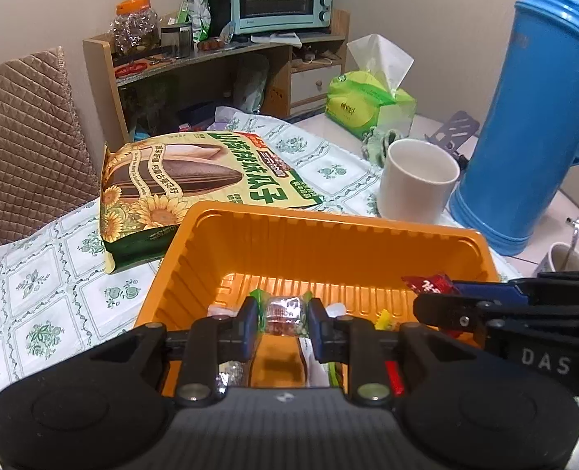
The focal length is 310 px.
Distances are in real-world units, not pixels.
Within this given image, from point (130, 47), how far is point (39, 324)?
821 millimetres

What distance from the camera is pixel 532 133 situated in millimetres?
228

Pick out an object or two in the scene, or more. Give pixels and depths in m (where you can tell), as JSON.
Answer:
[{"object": "orange plastic tray", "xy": [326, 237], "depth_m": 0.259}, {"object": "green tissue pack", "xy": [369, 104], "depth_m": 0.438}, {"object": "large sunflower-seed bag", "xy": [194, 179], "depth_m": 0.324}, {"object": "white mug", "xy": [416, 179], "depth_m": 0.275}, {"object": "red snack", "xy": [428, 284]}, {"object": "blue thermos", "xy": [539, 114]}]

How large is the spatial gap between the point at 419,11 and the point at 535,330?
1074 millimetres

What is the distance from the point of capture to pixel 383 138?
0.399 meters

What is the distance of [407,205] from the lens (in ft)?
0.983

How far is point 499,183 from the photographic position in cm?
28.6

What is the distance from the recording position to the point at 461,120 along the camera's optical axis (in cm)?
40.2

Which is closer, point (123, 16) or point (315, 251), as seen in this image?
point (315, 251)

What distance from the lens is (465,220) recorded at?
34.1cm

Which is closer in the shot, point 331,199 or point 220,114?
point 331,199

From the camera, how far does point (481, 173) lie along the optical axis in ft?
1.001

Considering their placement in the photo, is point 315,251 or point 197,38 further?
point 197,38

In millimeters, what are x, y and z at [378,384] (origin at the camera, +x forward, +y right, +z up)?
(64, 21, -35)

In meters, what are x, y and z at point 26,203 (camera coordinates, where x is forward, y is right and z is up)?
(0.676, -0.803, 0.091)

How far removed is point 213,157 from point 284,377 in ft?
0.887

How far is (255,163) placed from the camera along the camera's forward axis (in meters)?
0.394

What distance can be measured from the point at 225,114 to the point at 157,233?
799mm
